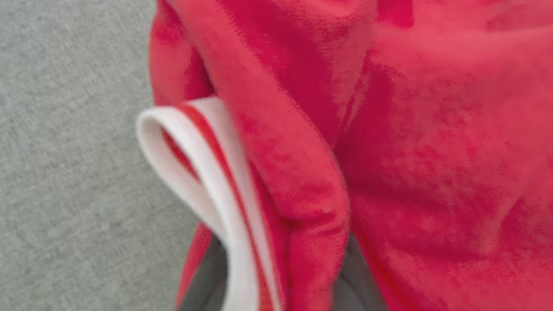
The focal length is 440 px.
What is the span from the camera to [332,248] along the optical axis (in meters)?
0.080

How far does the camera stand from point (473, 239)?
0.101 metres

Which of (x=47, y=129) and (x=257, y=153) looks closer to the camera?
(x=257, y=153)

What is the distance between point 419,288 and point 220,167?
0.056 m

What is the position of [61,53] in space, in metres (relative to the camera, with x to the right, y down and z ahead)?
(-0.069, -0.033, 0.140)

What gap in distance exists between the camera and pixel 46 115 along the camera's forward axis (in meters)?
0.129

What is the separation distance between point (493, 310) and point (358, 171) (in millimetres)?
43

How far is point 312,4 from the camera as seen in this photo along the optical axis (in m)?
0.079

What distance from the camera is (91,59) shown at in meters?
0.139

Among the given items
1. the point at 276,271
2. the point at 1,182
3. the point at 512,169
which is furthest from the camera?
the point at 1,182

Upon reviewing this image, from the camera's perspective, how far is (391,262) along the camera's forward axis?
0.102m

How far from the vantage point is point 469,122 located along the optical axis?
3.77 inches

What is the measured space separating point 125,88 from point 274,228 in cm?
7.9

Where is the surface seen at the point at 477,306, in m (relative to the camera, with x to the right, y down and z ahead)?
(0.045, 0.034, 0.098)

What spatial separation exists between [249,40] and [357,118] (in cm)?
3.1

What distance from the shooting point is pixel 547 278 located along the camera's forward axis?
0.102 meters

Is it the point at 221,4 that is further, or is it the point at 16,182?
the point at 16,182

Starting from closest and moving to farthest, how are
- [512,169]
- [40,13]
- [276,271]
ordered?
[276,271], [512,169], [40,13]

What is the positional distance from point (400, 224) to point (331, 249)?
0.029 meters

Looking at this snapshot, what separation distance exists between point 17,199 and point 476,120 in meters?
0.118

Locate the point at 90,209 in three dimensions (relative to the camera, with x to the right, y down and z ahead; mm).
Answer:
(-50, 15, 117)

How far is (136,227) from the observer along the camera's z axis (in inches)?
4.54
